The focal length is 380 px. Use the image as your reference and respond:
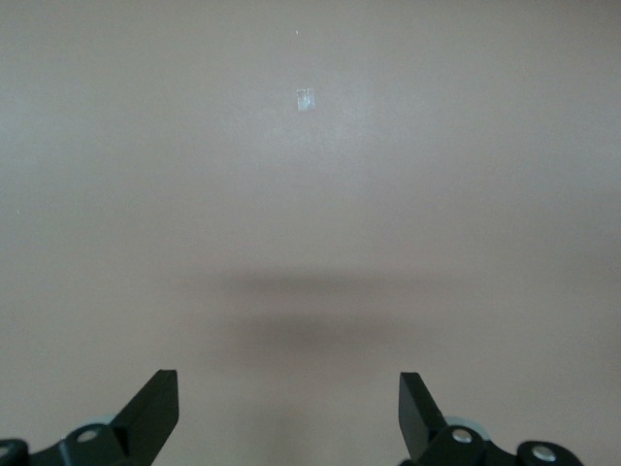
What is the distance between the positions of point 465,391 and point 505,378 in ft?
0.214

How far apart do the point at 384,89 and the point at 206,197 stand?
0.306 meters

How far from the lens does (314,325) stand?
587mm

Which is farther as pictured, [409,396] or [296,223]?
[296,223]

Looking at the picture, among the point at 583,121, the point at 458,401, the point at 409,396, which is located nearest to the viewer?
the point at 409,396

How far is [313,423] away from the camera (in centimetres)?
61.0

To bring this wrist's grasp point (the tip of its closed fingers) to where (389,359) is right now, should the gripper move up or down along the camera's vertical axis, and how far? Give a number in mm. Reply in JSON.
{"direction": "down", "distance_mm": 130}

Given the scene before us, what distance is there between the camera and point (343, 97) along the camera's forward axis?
1.775 feet

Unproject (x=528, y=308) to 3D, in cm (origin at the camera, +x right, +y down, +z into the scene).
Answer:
(32.8, 10.9, 57.1)

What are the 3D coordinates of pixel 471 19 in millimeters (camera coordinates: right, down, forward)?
(220, -304, 521)

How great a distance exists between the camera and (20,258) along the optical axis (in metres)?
0.592

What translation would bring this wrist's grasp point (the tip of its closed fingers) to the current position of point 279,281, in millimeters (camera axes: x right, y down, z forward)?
(-41, 5, 416)

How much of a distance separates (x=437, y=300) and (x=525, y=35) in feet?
1.303

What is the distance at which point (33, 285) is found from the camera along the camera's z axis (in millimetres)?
597

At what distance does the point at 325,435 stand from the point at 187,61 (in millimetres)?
617

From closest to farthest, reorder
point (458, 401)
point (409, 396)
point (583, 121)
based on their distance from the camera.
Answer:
point (409, 396) < point (583, 121) < point (458, 401)

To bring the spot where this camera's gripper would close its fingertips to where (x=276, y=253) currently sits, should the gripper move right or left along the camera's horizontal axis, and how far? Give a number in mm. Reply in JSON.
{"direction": "left", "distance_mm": 47}

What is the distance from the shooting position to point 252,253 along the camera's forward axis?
57.6 centimetres

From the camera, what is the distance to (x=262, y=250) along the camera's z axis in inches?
22.65

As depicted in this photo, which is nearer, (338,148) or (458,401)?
(338,148)

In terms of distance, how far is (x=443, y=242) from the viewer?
1.847 ft

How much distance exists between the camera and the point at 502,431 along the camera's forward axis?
0.598 meters

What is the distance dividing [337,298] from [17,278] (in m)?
0.511

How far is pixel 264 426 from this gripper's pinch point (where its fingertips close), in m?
0.518

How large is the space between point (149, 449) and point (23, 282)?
624 millimetres

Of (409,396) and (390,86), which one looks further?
(390,86)

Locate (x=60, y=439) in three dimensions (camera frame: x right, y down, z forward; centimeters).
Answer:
(-42.7, 34.1, 63.0)
